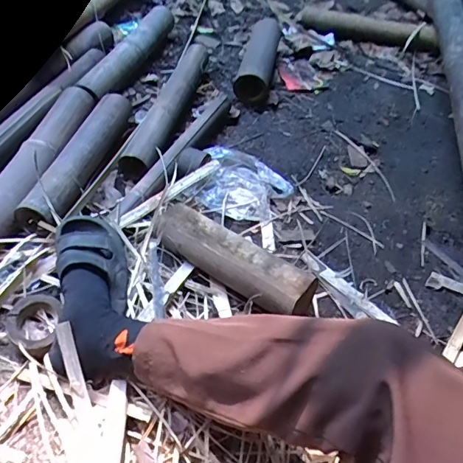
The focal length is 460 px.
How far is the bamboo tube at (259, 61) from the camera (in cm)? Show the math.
Edges: (267, 17), (247, 104)
Physical size ~ 23.9 cm
Apparent size = sqrt((267 - 247)**2 + (104 - 17)**2) = 89 px
Depth = focal length * physical size / apparent size = 460 * 23.9 / 89 = 123.5 cm
